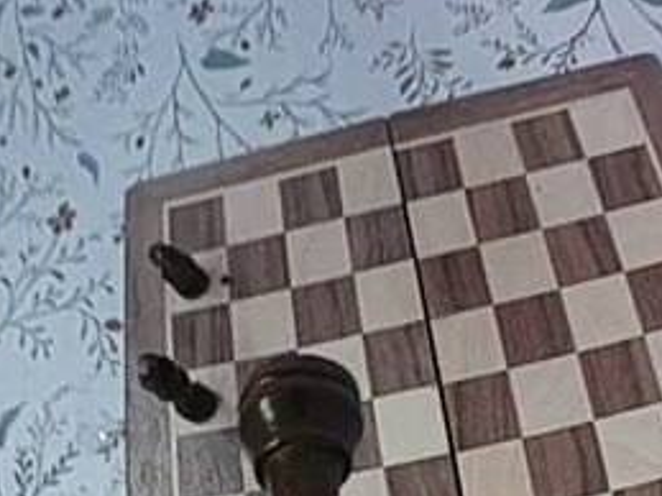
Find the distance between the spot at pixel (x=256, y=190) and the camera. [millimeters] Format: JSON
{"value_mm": 433}
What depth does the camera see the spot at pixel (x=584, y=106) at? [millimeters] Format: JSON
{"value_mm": 409}
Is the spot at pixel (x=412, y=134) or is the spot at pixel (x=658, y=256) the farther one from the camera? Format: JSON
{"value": "spot at pixel (x=412, y=134)"}
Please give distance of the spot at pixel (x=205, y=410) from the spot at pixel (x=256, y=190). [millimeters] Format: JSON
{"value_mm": 116}
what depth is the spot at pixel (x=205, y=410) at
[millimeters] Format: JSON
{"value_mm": 377}
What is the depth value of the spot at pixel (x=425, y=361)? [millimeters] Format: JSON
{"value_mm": 368}
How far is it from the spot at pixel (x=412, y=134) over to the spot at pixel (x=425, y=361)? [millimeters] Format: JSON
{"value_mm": 119}
